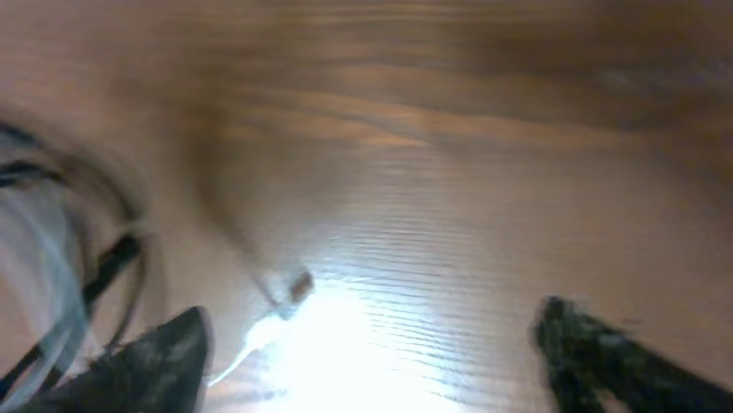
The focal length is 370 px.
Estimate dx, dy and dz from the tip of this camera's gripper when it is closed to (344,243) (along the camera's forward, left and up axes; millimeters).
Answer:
(157, 13, 9)

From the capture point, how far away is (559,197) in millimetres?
228

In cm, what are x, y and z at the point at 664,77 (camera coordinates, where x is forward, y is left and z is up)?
(21.6, -17.7, 7.5)

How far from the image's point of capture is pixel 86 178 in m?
0.283

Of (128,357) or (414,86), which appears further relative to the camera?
(414,86)

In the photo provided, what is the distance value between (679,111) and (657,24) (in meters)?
0.052

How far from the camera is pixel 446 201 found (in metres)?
0.240

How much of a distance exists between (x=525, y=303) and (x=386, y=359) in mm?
98

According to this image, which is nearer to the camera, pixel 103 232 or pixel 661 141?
pixel 661 141

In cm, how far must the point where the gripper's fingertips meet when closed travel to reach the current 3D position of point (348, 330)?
16.8

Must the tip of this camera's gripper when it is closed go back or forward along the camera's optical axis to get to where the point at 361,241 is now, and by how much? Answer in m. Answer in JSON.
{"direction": "forward", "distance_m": 0.155}

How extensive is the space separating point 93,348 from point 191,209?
0.141m

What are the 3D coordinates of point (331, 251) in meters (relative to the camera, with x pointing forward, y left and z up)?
(0.254, 0.021, -0.032)

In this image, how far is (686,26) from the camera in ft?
0.698

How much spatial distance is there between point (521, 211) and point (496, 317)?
2.73 inches

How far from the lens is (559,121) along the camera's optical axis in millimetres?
226

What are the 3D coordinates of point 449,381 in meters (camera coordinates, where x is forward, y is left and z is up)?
(0.244, -0.057, -0.116)

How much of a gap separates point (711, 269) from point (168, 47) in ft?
1.248

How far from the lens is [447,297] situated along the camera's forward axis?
24.2 cm

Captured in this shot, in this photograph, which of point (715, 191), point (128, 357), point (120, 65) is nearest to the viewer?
point (128, 357)

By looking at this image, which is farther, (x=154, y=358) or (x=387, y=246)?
(x=387, y=246)

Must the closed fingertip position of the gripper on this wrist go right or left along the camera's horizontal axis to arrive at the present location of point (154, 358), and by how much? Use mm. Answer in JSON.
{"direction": "left", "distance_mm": 47}

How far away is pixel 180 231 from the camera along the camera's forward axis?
27.2 cm

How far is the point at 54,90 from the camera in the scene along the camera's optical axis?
284 mm

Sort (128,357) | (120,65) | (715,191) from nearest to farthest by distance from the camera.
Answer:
(128,357), (715,191), (120,65)

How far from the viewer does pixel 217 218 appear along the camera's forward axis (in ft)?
0.875

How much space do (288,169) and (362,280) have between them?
9.1 cm
